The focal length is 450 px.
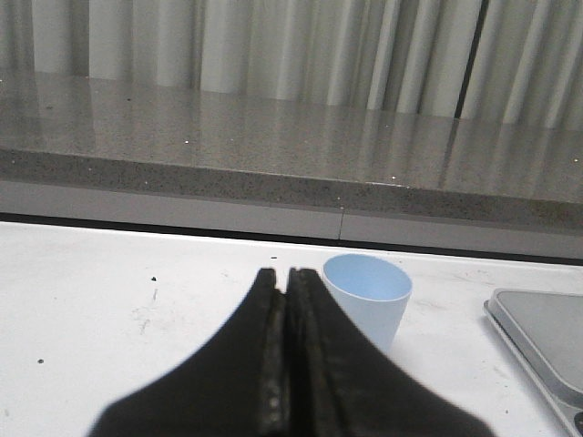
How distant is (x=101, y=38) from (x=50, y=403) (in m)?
0.970

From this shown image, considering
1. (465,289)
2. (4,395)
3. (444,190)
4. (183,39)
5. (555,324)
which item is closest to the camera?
(4,395)

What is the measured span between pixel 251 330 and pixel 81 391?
0.311 m

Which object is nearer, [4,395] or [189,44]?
[4,395]

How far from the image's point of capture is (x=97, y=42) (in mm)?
1082

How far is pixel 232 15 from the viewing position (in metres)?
1.081

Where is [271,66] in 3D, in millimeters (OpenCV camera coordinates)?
(-54, -337, 1149)

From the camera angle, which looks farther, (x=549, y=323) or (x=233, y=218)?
(x=233, y=218)

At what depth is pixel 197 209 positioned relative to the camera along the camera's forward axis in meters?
0.587

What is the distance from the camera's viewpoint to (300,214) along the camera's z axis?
59.8cm

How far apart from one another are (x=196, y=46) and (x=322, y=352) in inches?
46.47

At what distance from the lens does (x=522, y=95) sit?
1182 mm

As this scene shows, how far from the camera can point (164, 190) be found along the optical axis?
1.880ft

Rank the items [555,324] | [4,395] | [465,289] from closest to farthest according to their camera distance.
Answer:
[4,395]
[555,324]
[465,289]

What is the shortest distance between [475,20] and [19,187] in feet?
3.459

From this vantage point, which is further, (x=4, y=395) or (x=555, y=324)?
(x=555, y=324)

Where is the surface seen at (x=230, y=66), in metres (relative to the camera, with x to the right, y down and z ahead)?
(-0.156, -0.330, 1.124)

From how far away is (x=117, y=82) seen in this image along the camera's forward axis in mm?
1095

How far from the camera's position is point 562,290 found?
56.5 centimetres

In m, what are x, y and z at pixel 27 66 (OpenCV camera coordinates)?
(-0.657, -0.329, 1.120)

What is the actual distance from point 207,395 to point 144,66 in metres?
1.191

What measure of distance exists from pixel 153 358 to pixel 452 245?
42.7 cm

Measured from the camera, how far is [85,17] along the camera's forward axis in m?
1.088
